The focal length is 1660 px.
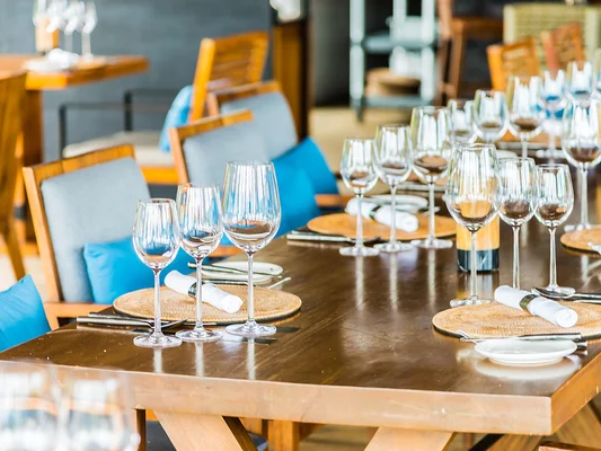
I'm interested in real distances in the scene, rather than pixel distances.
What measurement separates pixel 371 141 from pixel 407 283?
46 cm

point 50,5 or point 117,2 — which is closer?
point 50,5

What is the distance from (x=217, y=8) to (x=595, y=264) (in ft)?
20.8

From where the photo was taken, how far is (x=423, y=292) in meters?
2.80

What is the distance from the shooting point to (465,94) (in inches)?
470

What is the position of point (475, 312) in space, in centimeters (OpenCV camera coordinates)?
(27, 13, 256)

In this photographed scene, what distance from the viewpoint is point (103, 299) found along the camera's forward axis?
3.40m

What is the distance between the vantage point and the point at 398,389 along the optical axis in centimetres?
211

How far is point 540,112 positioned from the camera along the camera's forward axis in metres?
4.35

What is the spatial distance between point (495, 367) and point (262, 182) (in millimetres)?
504

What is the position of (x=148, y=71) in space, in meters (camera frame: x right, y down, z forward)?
(-0.86, -0.87, 9.43)

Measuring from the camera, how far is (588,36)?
34.1ft

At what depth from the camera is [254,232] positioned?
8.26 ft

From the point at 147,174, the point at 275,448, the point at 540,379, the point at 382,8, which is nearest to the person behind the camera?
the point at 540,379

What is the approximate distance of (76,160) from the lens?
3493 millimetres

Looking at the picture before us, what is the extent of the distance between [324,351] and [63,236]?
3.77 feet

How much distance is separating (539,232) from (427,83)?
9.79 metres

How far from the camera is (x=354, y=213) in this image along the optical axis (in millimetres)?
3658

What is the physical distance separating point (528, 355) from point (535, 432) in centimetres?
18

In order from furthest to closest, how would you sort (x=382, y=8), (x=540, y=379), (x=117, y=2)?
(x=382, y=8) → (x=117, y=2) → (x=540, y=379)

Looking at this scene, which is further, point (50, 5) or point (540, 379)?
point (50, 5)

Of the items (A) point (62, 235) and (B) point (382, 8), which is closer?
(A) point (62, 235)

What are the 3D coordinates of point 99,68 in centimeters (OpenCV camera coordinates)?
(-86, -67, 709)
